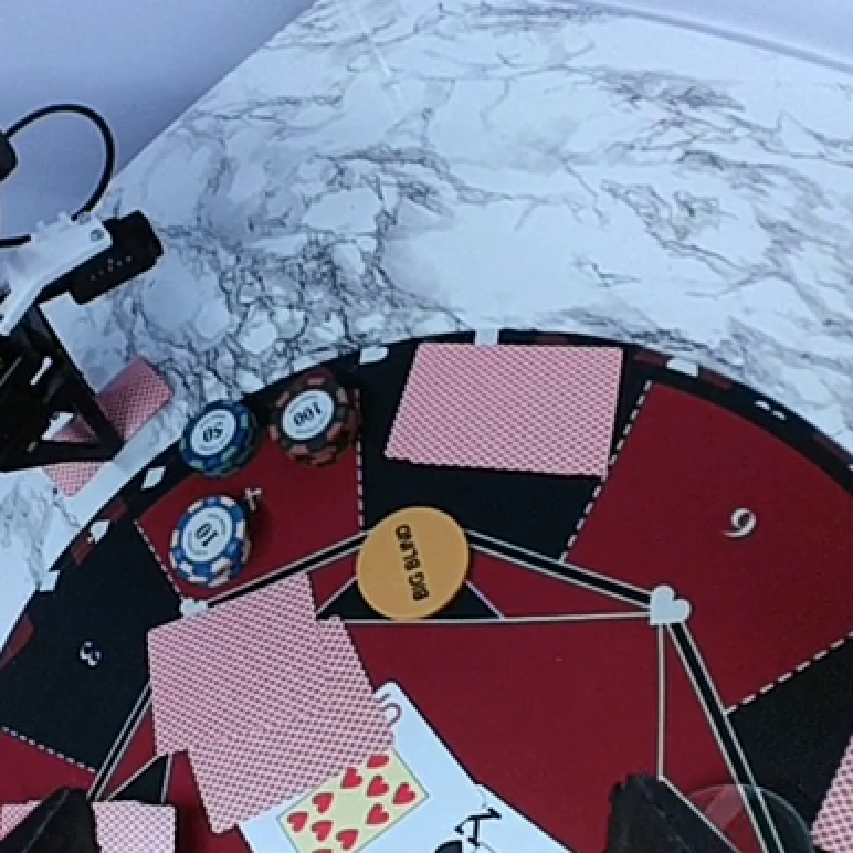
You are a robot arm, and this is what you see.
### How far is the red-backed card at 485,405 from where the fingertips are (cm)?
About 25.9 cm.

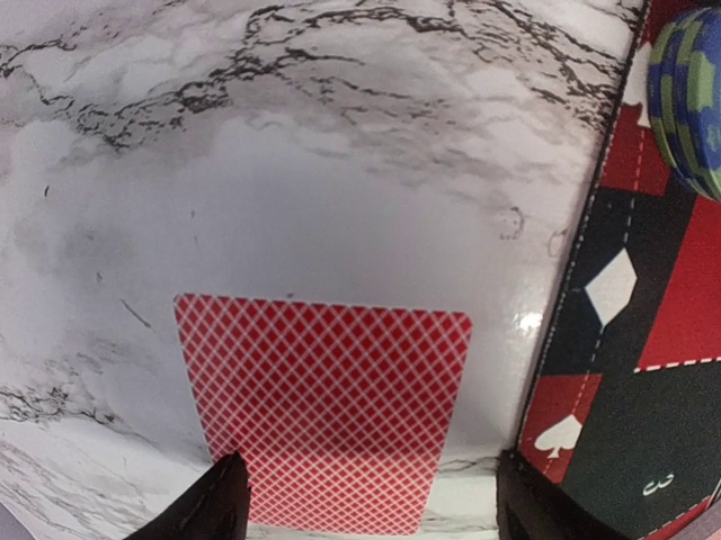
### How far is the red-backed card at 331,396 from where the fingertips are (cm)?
About 3.0 cm.

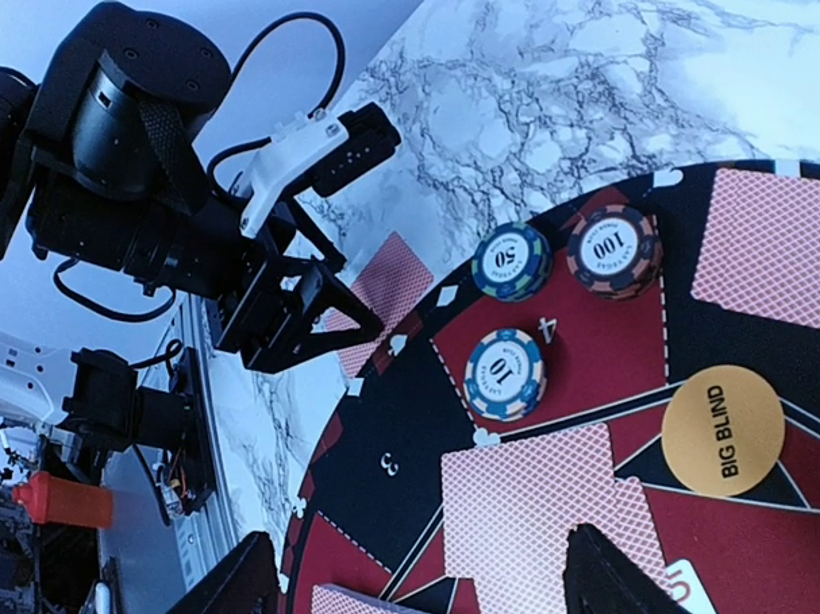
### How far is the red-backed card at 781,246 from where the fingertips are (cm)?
About 17.4 cm.

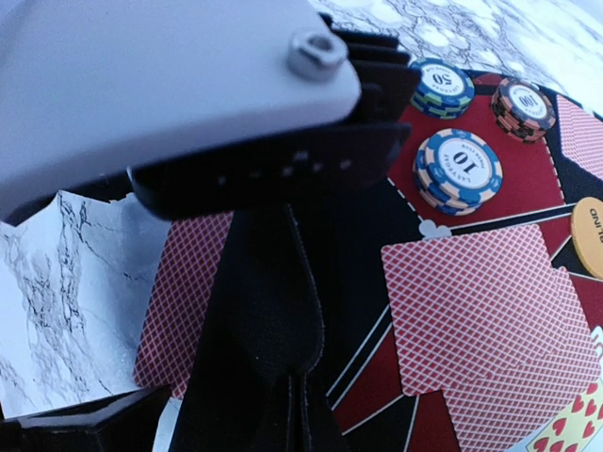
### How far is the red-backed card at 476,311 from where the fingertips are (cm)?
About 8.2 cm.

